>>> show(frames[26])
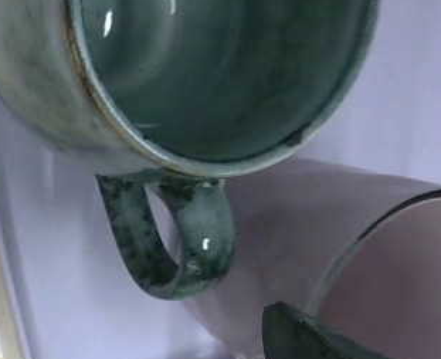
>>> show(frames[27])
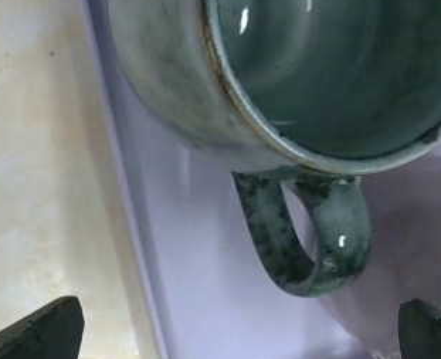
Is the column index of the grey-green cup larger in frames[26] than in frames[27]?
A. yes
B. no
B.

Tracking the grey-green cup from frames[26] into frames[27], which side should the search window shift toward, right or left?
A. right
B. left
A.

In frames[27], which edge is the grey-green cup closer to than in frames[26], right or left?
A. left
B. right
B.

